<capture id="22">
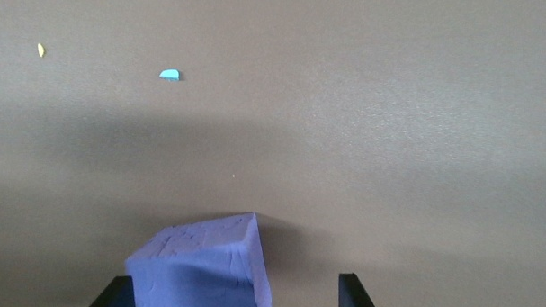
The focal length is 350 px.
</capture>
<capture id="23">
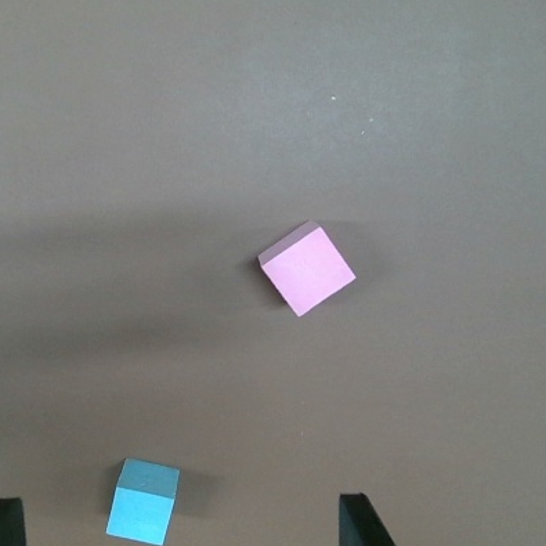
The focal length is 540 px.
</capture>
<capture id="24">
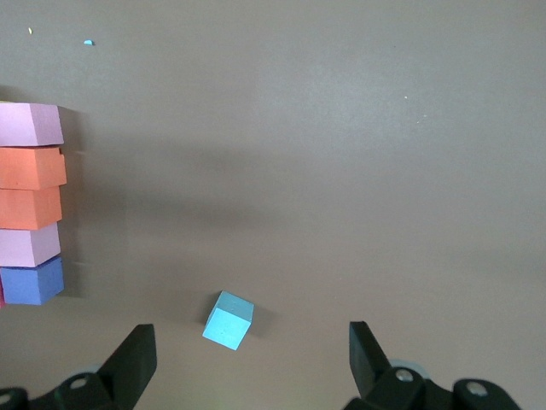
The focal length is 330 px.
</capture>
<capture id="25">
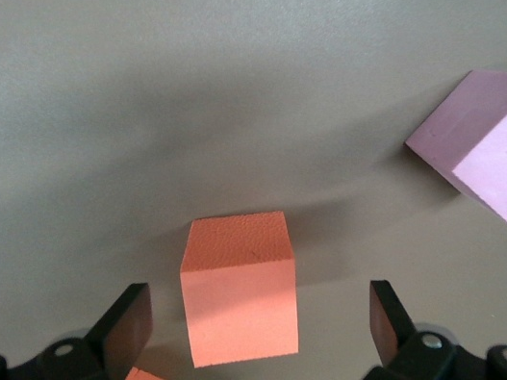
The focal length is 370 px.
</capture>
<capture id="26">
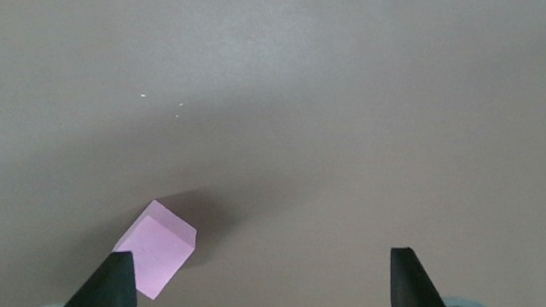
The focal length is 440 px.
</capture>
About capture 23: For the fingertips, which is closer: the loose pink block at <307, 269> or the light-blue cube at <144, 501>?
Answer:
The loose pink block.
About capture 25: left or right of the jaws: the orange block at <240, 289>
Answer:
Left.
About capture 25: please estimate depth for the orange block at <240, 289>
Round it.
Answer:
Roughly 0.20 m.
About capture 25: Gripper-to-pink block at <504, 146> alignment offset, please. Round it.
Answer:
Right: 0.12 m / up: 0.06 m.
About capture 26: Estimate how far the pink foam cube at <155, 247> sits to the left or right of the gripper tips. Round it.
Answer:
Left: 0.12 m.
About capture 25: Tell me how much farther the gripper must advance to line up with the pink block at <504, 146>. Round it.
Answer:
Roughly 0.03 m.
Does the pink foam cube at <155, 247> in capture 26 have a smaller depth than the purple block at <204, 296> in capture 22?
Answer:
No.
